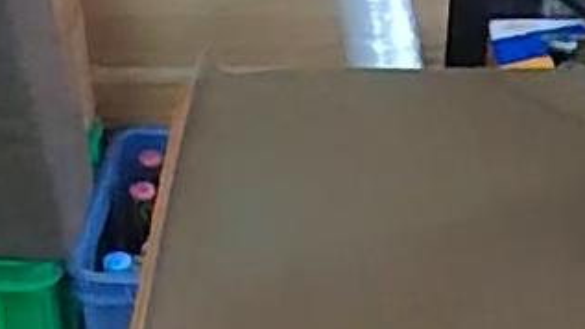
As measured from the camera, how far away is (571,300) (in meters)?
0.540

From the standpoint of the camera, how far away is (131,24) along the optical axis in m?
1.177

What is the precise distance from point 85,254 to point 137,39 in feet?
0.976

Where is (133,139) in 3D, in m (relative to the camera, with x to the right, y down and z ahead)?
(-0.183, -0.028, 1.232)

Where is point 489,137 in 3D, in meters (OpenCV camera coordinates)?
(0.115, -0.016, 0.662)

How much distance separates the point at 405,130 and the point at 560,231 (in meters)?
0.113

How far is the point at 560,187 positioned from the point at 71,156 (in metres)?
0.440

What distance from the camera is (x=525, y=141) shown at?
2.165 ft

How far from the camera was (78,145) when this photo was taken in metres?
0.913

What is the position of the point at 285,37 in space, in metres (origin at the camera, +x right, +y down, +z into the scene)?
(-0.008, -0.138, 1.182)

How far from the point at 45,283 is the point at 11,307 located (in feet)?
0.156

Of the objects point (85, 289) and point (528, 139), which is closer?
point (528, 139)

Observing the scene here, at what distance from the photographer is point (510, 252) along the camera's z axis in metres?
0.579

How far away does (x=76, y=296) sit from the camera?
3.318 ft

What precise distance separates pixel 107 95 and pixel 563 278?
776 millimetres

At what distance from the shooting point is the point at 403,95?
27.66 inches

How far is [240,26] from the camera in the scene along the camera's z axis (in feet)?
3.853

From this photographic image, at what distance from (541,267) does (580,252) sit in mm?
24

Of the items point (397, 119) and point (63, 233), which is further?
point (63, 233)

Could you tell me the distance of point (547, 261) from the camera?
22.46 inches
